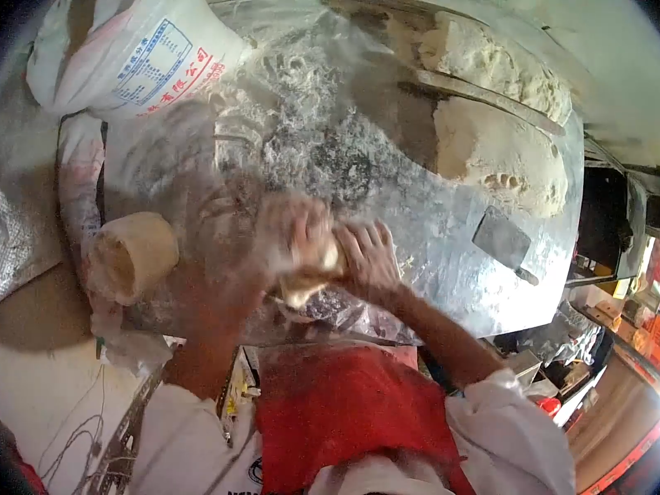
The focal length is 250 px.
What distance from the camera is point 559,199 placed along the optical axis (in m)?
0.407

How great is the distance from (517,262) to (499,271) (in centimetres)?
6.0

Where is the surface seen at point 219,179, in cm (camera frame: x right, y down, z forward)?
(-21.1, -12.9, 43.7)

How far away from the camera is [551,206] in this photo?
0.415 m

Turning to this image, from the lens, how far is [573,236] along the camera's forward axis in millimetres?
543

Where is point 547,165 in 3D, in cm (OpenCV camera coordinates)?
(45.2, -17.5, 36.1)

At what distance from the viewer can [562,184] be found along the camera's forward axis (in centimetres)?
39.1

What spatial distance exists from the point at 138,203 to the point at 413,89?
0.593 meters

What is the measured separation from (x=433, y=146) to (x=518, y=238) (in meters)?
0.330

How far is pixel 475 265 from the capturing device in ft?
1.729

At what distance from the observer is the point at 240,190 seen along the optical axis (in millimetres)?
446

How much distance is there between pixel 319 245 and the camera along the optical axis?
38.7 cm

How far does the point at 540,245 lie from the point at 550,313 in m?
0.299

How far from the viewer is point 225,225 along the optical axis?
1.514 feet

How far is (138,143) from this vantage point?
39.1 centimetres

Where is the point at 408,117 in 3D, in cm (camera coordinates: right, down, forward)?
(15.2, -25.7, 43.5)

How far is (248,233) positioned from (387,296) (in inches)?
10.95
